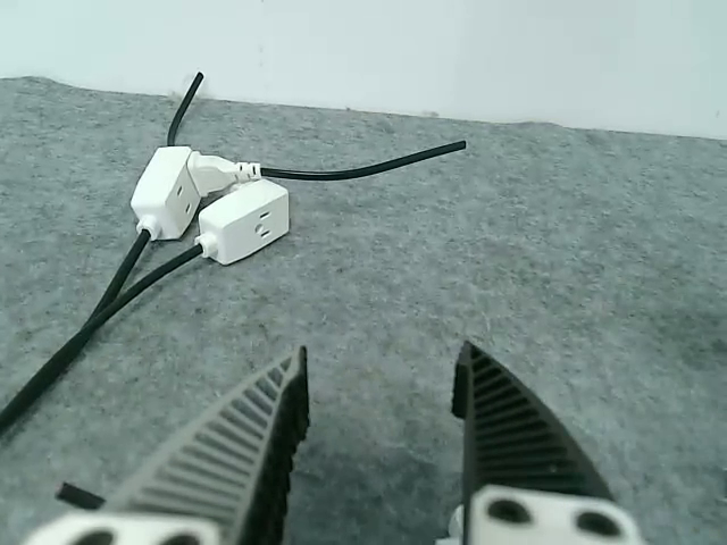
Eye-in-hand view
Prompt: Which sits closer to the camera, the spot at x=711, y=506 or the seated plug at pixel x=216, y=174, in this frame? Reply in plain English.
Response: The spot at x=711, y=506 is the nearer one.

Prompt: Tell me which of the spot at x=142, y=419 and the spot at x=548, y=366 sits nearer to the lens. Reply in plain English.
Response: The spot at x=142, y=419 is closer.

Prompt: Does the spot at x=278, y=341 lie farther from the camera than the spot at x=283, y=458? Yes or no?
Response: Yes

